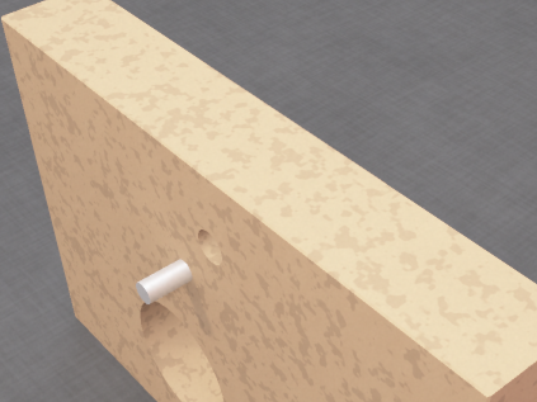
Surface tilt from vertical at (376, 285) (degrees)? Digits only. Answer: 90
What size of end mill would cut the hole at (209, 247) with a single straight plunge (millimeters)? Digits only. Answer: 10
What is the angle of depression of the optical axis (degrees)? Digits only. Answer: 39
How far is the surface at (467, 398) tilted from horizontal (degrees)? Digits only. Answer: 90
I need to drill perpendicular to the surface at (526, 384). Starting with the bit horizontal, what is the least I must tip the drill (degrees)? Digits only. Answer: 0
